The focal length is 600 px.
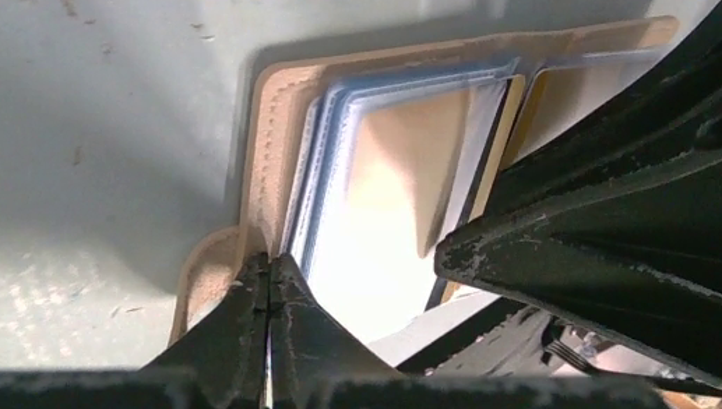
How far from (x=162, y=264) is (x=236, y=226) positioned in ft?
0.064

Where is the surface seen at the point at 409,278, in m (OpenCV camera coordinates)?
(0.015, 0.024, 0.202)

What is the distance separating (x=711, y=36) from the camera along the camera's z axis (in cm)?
15.8

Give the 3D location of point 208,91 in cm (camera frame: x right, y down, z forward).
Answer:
(-3.0, -2.2, 11.4)

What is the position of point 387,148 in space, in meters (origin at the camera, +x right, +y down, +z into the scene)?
(0.006, -0.014, 0.153)

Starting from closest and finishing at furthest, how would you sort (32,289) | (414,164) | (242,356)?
(242,356)
(32,289)
(414,164)

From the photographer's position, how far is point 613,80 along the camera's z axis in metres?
0.217

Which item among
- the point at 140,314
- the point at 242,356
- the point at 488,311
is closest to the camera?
the point at 242,356

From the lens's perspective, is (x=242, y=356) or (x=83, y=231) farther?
(x=83, y=231)

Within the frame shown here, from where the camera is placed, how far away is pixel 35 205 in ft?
0.336

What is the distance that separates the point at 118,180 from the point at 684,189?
127 millimetres

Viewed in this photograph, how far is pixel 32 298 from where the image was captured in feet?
0.373

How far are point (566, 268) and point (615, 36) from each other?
0.080 m

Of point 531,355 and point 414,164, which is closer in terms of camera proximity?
point 414,164

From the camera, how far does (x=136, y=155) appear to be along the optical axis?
0.365 ft

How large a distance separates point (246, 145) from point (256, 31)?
2.6cm

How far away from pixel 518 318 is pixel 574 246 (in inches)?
6.27

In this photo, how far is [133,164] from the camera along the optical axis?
0.112 meters

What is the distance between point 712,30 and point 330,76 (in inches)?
3.83

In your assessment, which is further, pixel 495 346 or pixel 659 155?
pixel 495 346

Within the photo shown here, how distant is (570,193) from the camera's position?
156 mm

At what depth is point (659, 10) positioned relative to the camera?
0.726 ft

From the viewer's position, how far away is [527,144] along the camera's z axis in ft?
0.647
